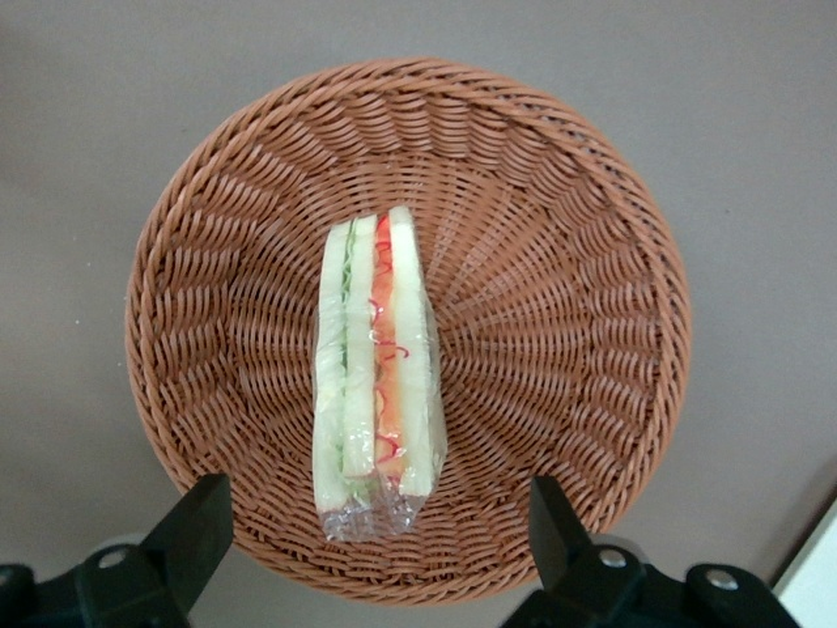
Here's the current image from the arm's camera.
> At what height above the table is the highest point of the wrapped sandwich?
13.3 cm
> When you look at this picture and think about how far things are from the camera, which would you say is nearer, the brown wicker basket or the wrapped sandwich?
the wrapped sandwich
